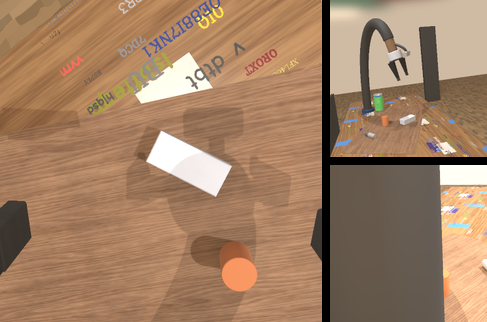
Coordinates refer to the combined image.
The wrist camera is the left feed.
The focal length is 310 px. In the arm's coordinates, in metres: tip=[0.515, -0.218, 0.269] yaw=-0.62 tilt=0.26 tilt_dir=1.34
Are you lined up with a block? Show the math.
Block: at (189, 163)
Where the gripper would land: (193, 162)
Offset right in the image: about -0.005 m
Offset up in the image: about -0.001 m
Image right, in the arm's axes = (cos(yaw), sin(yaw)) = (cos(-0.62), sin(-0.62)) = (0.814, -0.581)
Image up, in the arm's axes = (-sin(yaw), cos(yaw)) = (0.581, 0.814)
Move = offset right * image right + offset up * image up = -0.005 * (0.814, -0.581) + (-0.001) * (0.581, 0.814) = (-0.005, 0.002) m
New position = tip + move = (0.515, -0.218) + (-0.005, 0.002) = (0.510, -0.216) m
Length of the move = sqrt((-0.005)^2 + 0.002^2) = 0.005 m
Lined up (within 0.02 m)? 0.005 < 0.02, so yes
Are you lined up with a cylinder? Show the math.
Cylinder: at (237, 266)
Where the gripper would land: (193, 162)
Offset right in the image: about 0.050 m
Offset up in the image: about -0.107 m
Image right, in the arm's axes = (cos(yaw), sin(yaw)) = (cos(-0.62), sin(-0.62)) = (0.814, -0.581)
Image up, in the arm's axes = (-sin(yaw), cos(yaw)) = (0.581, 0.814)
Move = offset right * image right + offset up * image up = 0.050 * (0.814, -0.581) + (-0.107) * (0.581, 0.814) = (-0.021, -0.116) m
New position = tip + move = (0.515, -0.218) + (-0.021, -0.116) = (0.494, -0.334) m
Length of the move = sqrt((-0.021)^2 + (-0.116)^2) = 0.118 m
Lined up (within 0.02 m)? 0.118 >= 0.02, so no
